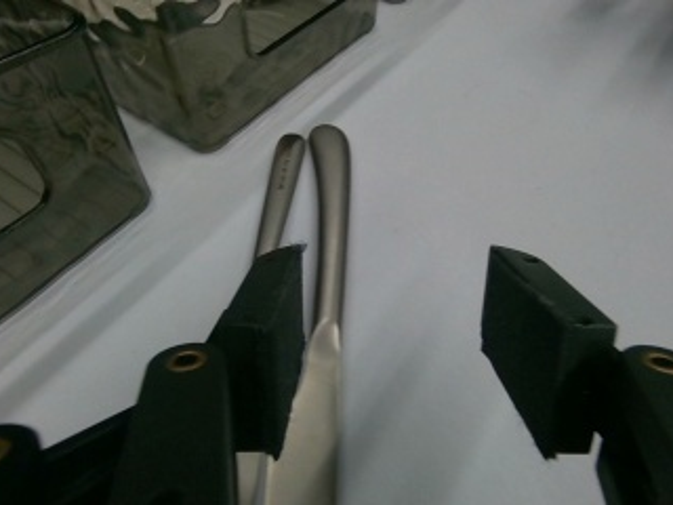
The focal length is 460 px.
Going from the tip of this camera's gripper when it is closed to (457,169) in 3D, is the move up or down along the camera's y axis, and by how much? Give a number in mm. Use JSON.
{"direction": "up", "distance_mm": 47}

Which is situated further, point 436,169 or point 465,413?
point 436,169

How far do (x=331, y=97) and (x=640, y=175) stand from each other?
158 millimetres

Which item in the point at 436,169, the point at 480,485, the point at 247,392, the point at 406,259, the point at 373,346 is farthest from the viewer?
the point at 436,169

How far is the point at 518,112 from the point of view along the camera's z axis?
23.7 cm

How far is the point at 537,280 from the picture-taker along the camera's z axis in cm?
8.1

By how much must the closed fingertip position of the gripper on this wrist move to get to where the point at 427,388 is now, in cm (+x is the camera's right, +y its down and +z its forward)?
(1.7, 3.8, 4.0)

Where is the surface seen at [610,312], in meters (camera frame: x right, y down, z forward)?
(0.106, 0.023, 0.170)

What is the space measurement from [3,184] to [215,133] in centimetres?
8.2

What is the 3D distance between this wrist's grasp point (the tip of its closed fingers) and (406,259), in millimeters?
71

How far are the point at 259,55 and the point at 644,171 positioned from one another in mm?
191

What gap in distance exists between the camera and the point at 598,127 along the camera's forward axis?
0.23 metres

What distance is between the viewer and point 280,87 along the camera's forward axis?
23.0cm

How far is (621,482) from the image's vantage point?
0.204 ft

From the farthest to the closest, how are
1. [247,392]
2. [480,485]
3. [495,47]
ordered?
[495,47]
[480,485]
[247,392]

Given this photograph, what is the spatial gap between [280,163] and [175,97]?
5.0cm

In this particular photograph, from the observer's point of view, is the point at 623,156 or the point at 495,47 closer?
the point at 623,156

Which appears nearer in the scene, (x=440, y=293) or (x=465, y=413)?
(x=465, y=413)

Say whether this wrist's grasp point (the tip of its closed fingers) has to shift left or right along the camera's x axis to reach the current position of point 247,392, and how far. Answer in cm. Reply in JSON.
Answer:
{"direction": "left", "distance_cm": 2.9}

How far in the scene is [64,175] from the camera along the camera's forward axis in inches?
6.13

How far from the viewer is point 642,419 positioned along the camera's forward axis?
0.06 metres

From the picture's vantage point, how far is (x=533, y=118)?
23.5 centimetres

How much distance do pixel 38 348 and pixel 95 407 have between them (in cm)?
3.2

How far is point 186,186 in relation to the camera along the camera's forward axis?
0.664ft

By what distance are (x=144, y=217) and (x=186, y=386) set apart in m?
0.14

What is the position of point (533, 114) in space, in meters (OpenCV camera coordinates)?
(0.104, -0.073, 0.237)

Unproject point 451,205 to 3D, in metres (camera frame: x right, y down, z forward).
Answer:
(0.051, -0.021, 0.199)
